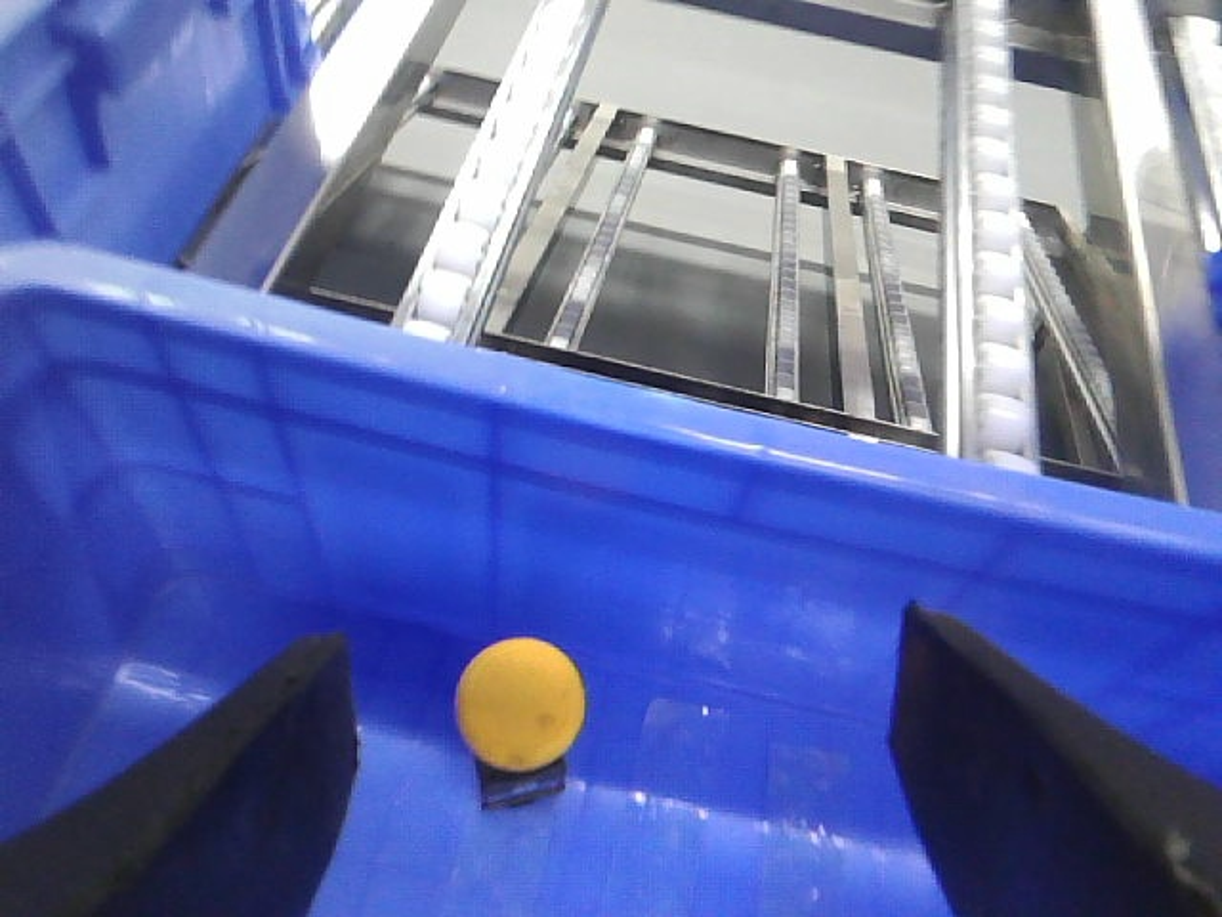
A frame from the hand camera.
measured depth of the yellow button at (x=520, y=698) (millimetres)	281
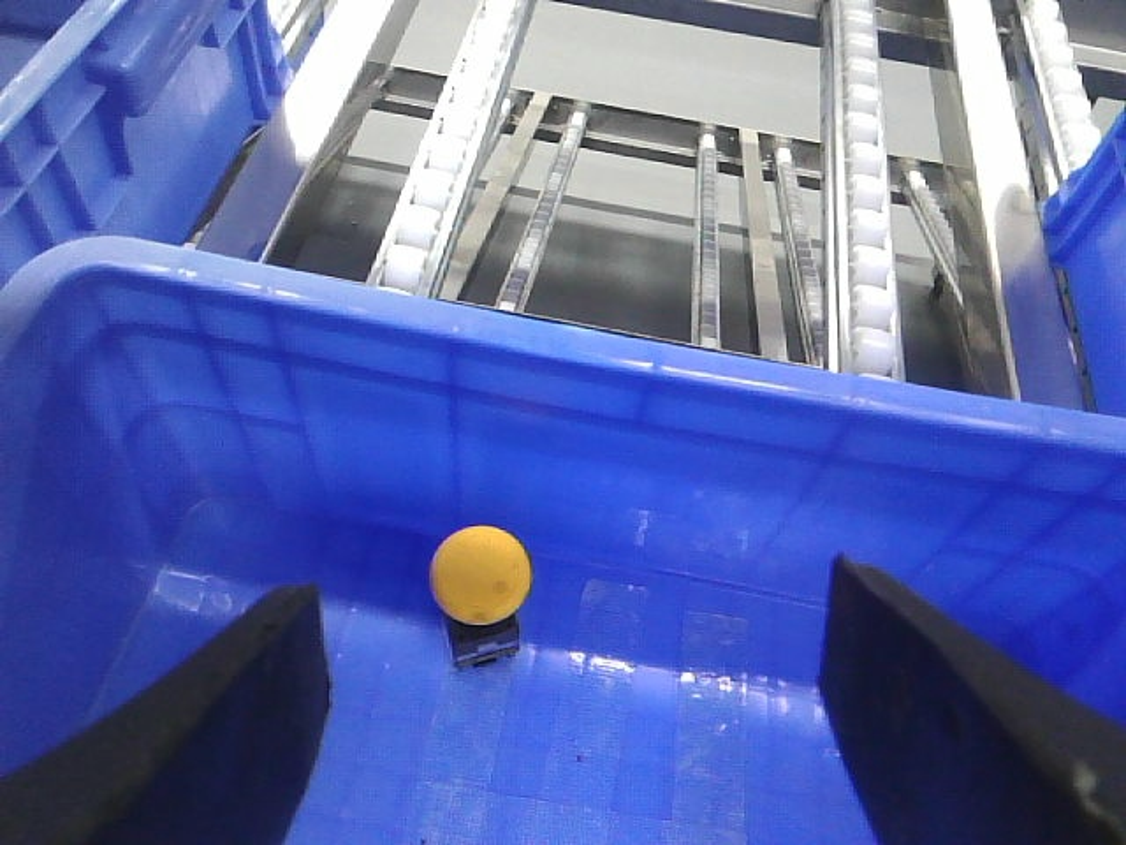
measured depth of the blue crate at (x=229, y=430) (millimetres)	368
